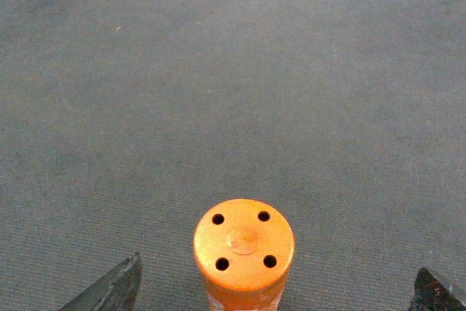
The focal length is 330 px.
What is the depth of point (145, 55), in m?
0.393
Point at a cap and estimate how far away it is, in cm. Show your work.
Position in the image: (244, 265)
Endpoints: (201, 277), (294, 250)
Apparent size = sqrt((294 - 201)^2 + (277 - 250)^2) = 97 px
True size: about 4.2 cm
Distance = focal length * true size / apparent size = 330 * 4.2 / 97 = 14.3 cm
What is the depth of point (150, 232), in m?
0.242
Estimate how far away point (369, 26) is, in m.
0.438
